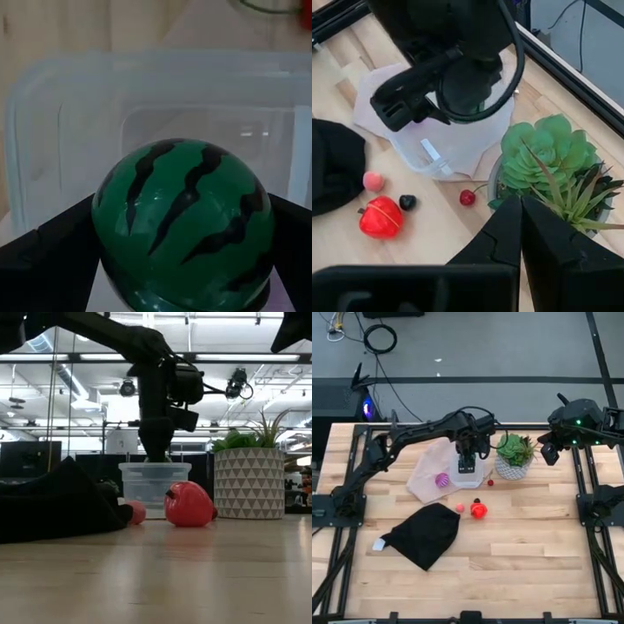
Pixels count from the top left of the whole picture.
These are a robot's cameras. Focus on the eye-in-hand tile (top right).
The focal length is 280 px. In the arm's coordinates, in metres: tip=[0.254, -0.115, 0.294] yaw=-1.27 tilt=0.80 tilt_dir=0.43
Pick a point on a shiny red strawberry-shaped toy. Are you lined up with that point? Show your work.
Shiny red strawberry-shaped toy: at (381, 216)
Going straight down, the gripper lands at: (535, 266)
Gap right in the picture ≈ -0.205 m
Gap up in the picture ≈ 0.062 m
Picture right, in the arm's axes = (cos(yaw), sin(yaw)) = (cos(-1.27), sin(-1.27)) = (0.296, -0.955)
Picture up, in the arm's axes = (-sin(yaw), cos(yaw)) = (0.955, 0.296)
Move = gap right × picture right + gap up × picture up = -0.205 × (0.296, -0.955) + 0.062 × (0.955, 0.296) = (-0.001, 0.214) m
Goal = tip + move = (0.254, -0.115) + (-0.001, 0.214) = (0.253, 0.099) m
Length of the move = √((-0.001)² + 0.214²) = 0.214 m
Lined up (within 0.02 m)? 0.214 ≥ 0.02, so no
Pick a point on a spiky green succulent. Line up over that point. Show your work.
Spiky green succulent: at (555, 169)
Going straight down, the gripper lands at: (535, 266)
Gap right in the picture ≈ 0.025 m
Gap up in the picture ≈ 0.076 m
Picture right, in the arm's axes = (cos(yaw), sin(yaw)) = (cos(-1.27), sin(-1.27)) = (0.296, -0.955)
Picture up, in the arm's axes = (-sin(yaw), cos(yaw)) = (0.955, 0.296)
Move = gap right × picture right + gap up × picture up = 0.025 × (0.296, -0.955) + 0.076 × (0.955, 0.296) = (0.080, -0.001) m
Goal = tip + move = (0.254, -0.115) + (0.080, -0.001) = (0.334, -0.116) m
Length of the move = √(0.080² + (-0.001)²) = 0.080 m
Lined up to begin with (within 0.02 m)? 0.080 ≥ 0.02, so no
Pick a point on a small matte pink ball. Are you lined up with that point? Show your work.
Small matte pink ball: at (374, 180)
Going straight down, the gripper lands at: (535, 266)
Gap right in the picture ≈ -0.239 m
Gap up in the picture ≈ 0.125 m
Picture right, in the arm's axes = (cos(yaw), sin(yaw)) = (cos(-1.27), sin(-1.27)) = (0.296, -0.955)
Picture up, in the arm's axes = (-sin(yaw), cos(yaw)) = (0.955, 0.296)
Move = gap right × picture right + gap up × picture up = -0.239 × (0.296, -0.955) + 0.125 × (0.955, 0.296) = (0.049, 0.265) m
Goal = tip + move = (0.254, -0.115) + (0.049, 0.265) = (0.303, 0.150) m
Length of the move = √(0.049² + 0.265²) = 0.269 m
Lined up (within 0.02 m)? 0.269 ≥ 0.02, so no
